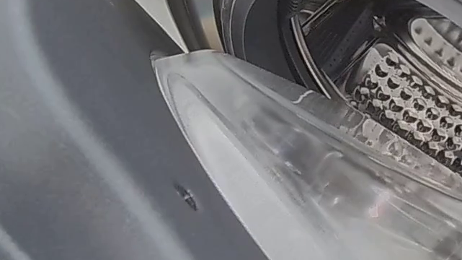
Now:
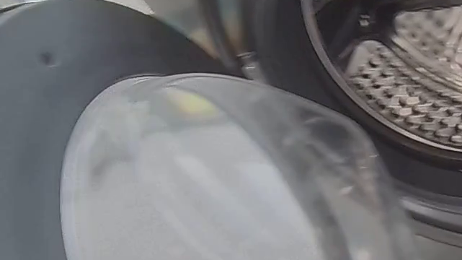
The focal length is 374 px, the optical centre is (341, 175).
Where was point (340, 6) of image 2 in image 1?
[348, 8]
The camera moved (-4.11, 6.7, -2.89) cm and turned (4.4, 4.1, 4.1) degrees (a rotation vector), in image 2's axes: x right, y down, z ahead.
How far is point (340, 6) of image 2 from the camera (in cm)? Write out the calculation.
In image 1: (348, 8)
Lens distortion: too large to triangulate
Depth by eye ≈ 59.0 cm
